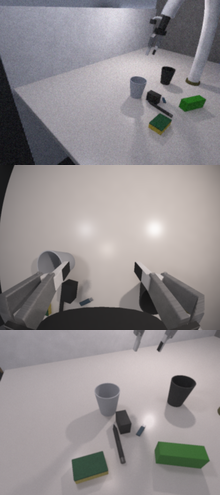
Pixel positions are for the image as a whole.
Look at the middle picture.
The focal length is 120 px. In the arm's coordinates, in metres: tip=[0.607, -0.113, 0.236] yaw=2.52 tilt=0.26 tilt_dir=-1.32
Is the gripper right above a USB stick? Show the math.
USB stick: pixel (86, 302)
Spot straight below the gripper: (115, 254)
Error right in the image ≈ -0.093 m
Error up in the image ≈ -0.165 m
Image right, in the arm's axes = (cos(yaw), sin(yaw)) = (cos(2.52), sin(2.52)) = (-0.813, 0.582)
Image up, in the arm's axes = (-sin(yaw), cos(yaw)) = (-0.582, -0.813)
Move = error right · image right + error up · image up = -0.093 · (-0.813, 0.582) + (-0.165) · (-0.582, -0.813) = (0.172, 0.080) m
Goal = tip + move = (0.607, -0.113) + (0.172, 0.080) = (0.779, -0.033) m
Distance to move = √(0.172² + 0.080²) = 0.190 m
Lined up (within 0.02 m)? 0.190 ≥ 0.02, so no
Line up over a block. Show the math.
Block: pixel (69, 291)
Spot straight below the gripper: (115, 254)
Error right in the image ≈ -0.132 m
Error up in the image ≈ -0.112 m
Image right, in the arm's axes = (cos(yaw), sin(yaw)) = (cos(2.52), sin(2.52)) = (-0.813, 0.582)
Image up, in the arm's axes = (-sin(yaw), cos(yaw)) = (-0.582, -0.813)
Move = error right · image right + error up · image up = -0.132 · (-0.813, 0.582) + (-0.112) · (-0.582, -0.813) = (0.172, 0.014) m
Goal = tip + move = (0.607, -0.113) + (0.172, 0.014) = (0.779, -0.099) m
Distance to move = √(0.172² + 0.014²) = 0.173 m
Lined up before the move (within 0.02 m)? 0.173 ≥ 0.02, so no
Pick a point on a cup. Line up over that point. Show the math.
Cup: pixel (53, 260)
Spot straight below the gripper: (115, 254)
Error right in the image ≈ -0.194 m
Error up in the image ≈ -0.025 m
Image right, in the arm's axes = (cos(yaw), sin(yaw)) = (cos(2.52), sin(2.52)) = (-0.813, 0.582)
Image up, in the arm's axes = (-sin(yaw), cos(yaw)) = (-0.582, -0.813)
Move = error right · image right + error up · image up = -0.194 · (-0.813, 0.582) + (-0.025) · (-0.582, -0.813) = (0.172, -0.093) m
Goal = tip + move = (0.607, -0.113) + (0.172, -0.093) = (0.779, -0.206) m
Distance to move = √(0.172² + (-0.093)²) = 0.196 m
Lined up before the move (within 0.02 m)? 0.196 ≥ 0.02, so no
